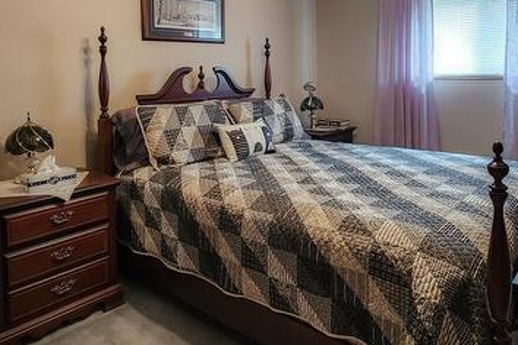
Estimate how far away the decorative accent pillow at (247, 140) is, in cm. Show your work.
Edge pixels: (220, 143), (271, 137)
True size ≈ 32.8 cm
Size in the image = √((271 - 220)² + (143 - 137)²) = 51 px
Focal length ≈ 450 px
Distance = focal length · true size / size in the image = 450 · 32.8 / 51 = 289.4 cm
